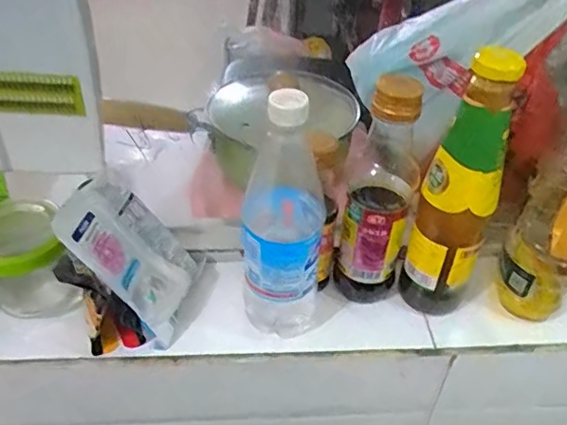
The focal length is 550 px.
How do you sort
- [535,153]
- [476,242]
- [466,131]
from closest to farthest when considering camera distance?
[466,131], [476,242], [535,153]

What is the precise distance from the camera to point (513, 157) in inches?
22.25

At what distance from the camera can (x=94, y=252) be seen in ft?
1.601

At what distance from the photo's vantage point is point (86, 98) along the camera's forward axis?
47.5cm

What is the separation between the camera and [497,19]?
51.8 cm

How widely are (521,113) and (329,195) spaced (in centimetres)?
21.1

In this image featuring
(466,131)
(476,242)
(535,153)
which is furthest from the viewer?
(535,153)

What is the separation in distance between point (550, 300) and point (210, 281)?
1.172 feet

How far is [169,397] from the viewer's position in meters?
0.566

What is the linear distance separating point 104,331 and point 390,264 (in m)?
0.281

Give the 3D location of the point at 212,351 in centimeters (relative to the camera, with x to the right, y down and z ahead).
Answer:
(-6.7, 13.3, 52.3)

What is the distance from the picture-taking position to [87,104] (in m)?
0.484

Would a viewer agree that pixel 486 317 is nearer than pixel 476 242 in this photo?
No

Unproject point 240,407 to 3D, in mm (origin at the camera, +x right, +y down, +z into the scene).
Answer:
(-48, 215, 605)

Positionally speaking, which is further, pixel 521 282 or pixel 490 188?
pixel 521 282

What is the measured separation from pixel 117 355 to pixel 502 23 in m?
0.484

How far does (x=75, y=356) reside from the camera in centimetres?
51.6

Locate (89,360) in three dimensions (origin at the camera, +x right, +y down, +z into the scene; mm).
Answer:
(-184, 141, 520)

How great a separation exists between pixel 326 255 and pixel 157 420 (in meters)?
0.258

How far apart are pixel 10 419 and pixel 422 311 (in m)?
0.447

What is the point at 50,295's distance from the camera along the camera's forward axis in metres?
0.571

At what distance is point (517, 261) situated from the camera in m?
0.523

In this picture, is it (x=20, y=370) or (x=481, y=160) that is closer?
(x=481, y=160)
